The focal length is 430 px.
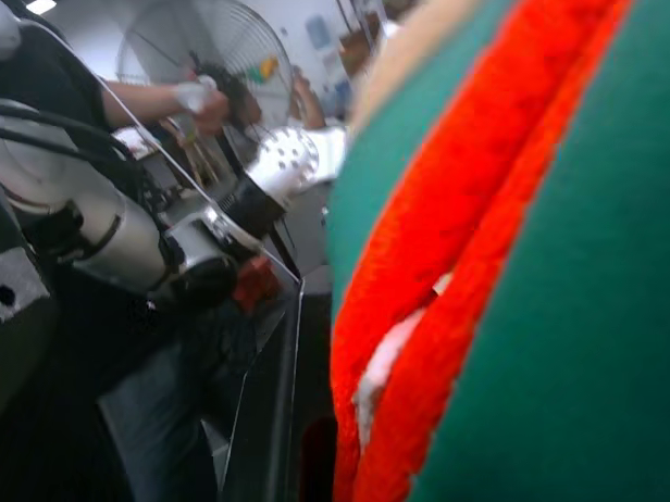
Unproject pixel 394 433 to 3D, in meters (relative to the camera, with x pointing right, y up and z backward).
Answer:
(0.008, -0.025, -0.059)

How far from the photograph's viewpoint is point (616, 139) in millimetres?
48

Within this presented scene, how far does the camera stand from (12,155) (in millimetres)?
247

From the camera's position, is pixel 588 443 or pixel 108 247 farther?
pixel 108 247

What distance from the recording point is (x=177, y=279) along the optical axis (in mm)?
389

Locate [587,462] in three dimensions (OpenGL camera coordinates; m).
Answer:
(0.029, -0.024, -0.049)

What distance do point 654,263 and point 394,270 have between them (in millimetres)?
31

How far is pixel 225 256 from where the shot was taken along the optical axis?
1.321 feet

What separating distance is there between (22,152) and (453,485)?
0.964 ft

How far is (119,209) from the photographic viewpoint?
0.33 meters

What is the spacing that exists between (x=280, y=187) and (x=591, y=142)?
37.3 centimetres

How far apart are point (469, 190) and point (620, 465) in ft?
0.12

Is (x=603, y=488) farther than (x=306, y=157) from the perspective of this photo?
No

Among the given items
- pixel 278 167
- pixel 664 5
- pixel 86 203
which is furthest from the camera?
pixel 278 167

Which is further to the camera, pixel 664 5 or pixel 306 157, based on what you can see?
pixel 306 157

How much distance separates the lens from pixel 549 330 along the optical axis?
0.05 m

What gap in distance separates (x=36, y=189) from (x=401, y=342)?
0.28 m

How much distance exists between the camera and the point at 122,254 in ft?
1.11

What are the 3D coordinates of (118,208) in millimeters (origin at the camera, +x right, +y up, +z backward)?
(-165, 33, -323)

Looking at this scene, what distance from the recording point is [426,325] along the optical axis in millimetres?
56

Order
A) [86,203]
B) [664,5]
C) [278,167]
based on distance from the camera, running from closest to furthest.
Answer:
1. [664,5]
2. [86,203]
3. [278,167]

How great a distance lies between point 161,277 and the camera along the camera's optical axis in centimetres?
38.0

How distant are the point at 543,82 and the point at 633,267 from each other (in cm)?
2.5
